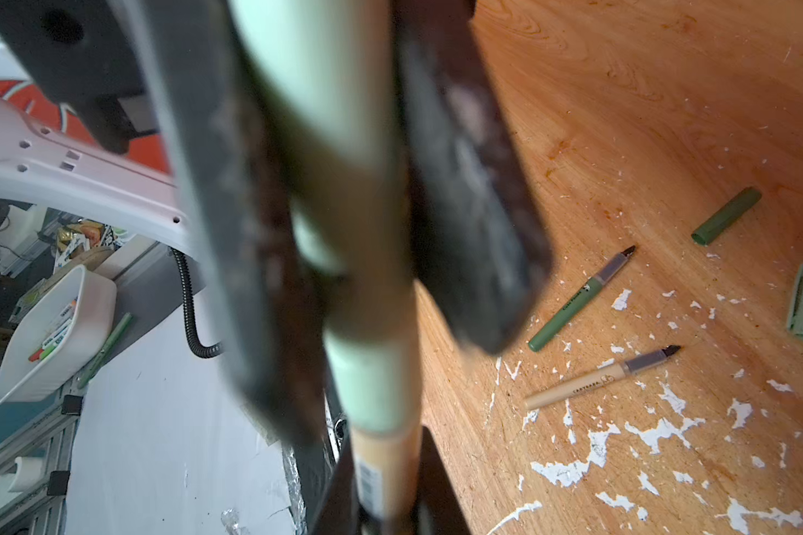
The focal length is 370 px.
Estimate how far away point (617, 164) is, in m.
0.368
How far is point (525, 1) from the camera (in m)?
0.531
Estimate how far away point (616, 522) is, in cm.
25.9
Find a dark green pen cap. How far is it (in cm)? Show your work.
Position in the image: (745, 199)
Edge pixels: (696, 242), (756, 189)
Apparent size = √((756 − 696)² + (242 − 189)²) = 80 px
Physical size ≈ 6.2 cm
Distance from the camera = focal length × physical size ÷ apparent size = 370 × 6.2 ÷ 80 = 28.7 cm
